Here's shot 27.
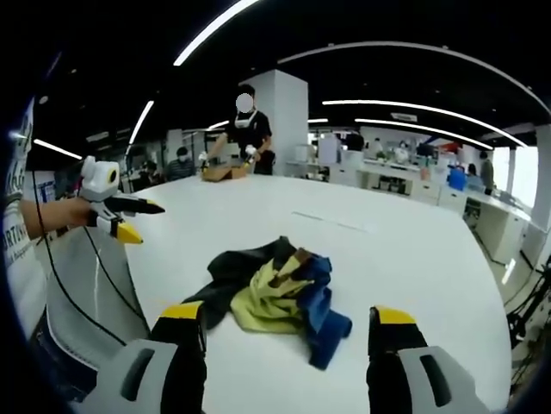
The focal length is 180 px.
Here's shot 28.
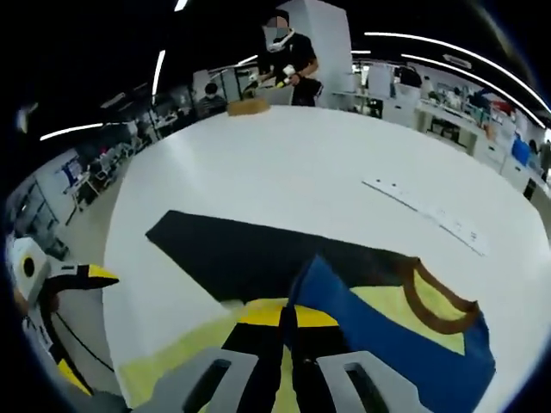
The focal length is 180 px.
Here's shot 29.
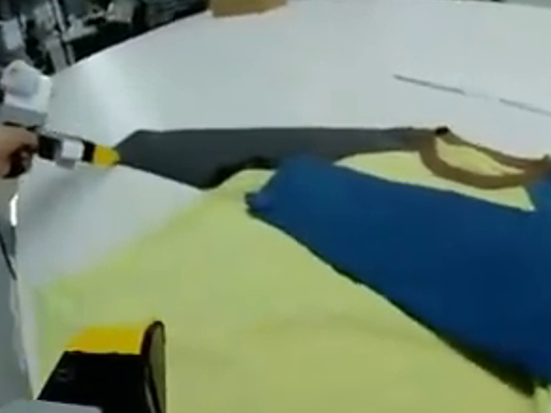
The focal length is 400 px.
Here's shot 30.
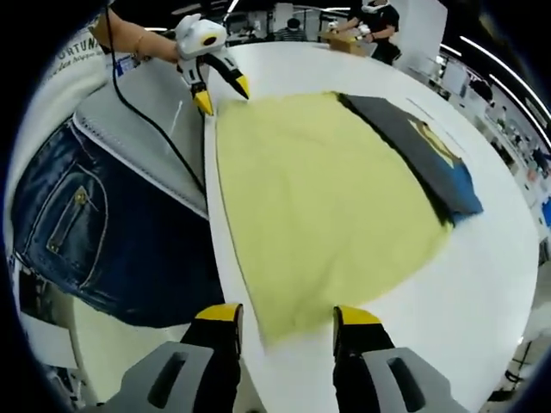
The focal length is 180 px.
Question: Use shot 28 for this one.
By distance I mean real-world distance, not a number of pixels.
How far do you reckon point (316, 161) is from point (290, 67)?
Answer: 40.4 in

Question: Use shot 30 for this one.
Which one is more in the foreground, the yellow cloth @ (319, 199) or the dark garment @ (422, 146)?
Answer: the yellow cloth

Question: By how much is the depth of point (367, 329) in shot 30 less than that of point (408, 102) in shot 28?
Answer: 51.1 in

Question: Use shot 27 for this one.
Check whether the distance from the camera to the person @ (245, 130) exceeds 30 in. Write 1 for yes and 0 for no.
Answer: 1

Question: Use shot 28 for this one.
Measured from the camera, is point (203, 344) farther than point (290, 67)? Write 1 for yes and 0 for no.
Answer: 0

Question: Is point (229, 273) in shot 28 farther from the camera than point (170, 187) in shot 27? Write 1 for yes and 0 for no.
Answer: 0

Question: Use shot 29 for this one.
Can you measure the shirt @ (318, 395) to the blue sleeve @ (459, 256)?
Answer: 5.2 in

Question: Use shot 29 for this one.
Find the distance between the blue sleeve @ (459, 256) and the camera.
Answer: 9.8 in

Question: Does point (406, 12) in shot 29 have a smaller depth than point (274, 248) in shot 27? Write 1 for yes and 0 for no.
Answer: 0

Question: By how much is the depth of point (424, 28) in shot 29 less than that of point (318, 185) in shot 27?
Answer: 14.6 in

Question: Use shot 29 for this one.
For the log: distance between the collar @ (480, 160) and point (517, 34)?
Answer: 19.5 in

